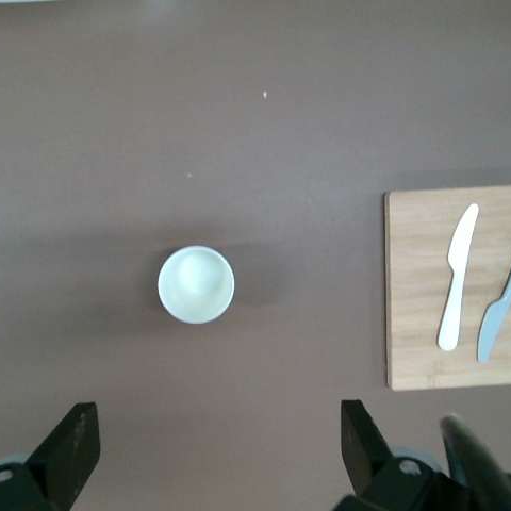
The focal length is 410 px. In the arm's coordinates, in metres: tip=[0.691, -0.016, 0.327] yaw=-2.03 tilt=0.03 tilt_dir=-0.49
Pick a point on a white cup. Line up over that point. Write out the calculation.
White cup: at (195, 277)
Where the gripper would land: (233, 292)
Offset right in the image: about -0.046 m
Offset up in the image: about 0.009 m
Image right, in the arm's axes = (cos(yaw), sin(yaw)) = (cos(-2.03), sin(-2.03)) = (-0.443, -0.896)
Image up, in the arm's axes = (-sin(yaw), cos(yaw)) = (0.896, -0.443)
Move = offset right * image right + offset up * image up = -0.046 * (-0.443, -0.896) + 0.009 * (0.896, -0.443) = (0.028, 0.037) m
New position = tip + move = (0.691, -0.016) + (0.028, 0.037) = (0.719, 0.021) m
Distance to move = sqrt(0.028^2 + 0.037^2) = 0.046 m
Lined up already (within 0.02 m)? 0.046 >= 0.02, so no
